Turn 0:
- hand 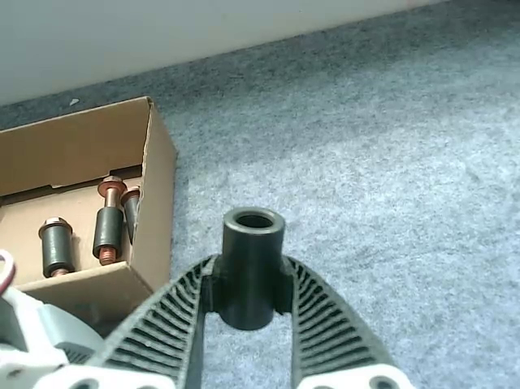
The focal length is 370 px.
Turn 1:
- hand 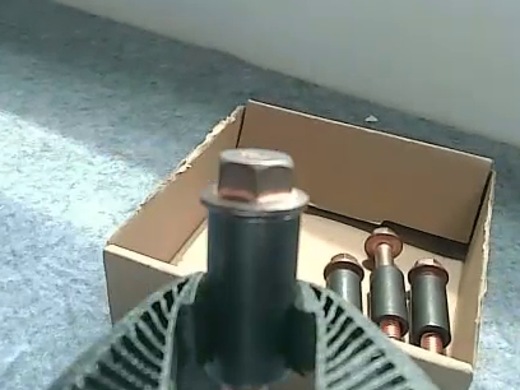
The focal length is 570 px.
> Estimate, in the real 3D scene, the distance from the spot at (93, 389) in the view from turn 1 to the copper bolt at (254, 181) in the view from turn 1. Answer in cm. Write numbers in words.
Four centimetres.
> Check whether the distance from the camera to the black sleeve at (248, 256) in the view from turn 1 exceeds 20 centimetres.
No.
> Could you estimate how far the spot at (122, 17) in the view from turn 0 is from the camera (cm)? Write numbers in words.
Thirty-eight centimetres.
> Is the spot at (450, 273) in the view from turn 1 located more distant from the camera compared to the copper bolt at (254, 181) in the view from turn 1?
Yes.
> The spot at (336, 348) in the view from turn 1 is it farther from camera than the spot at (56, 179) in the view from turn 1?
No.
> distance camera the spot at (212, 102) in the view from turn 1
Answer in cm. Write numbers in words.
Forty-six centimetres.
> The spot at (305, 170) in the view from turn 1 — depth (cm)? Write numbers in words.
Thirty-four centimetres.
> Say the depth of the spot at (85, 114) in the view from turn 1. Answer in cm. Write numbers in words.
Forty-three centimetres.
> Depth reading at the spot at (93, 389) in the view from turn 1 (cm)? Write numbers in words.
Nine centimetres.
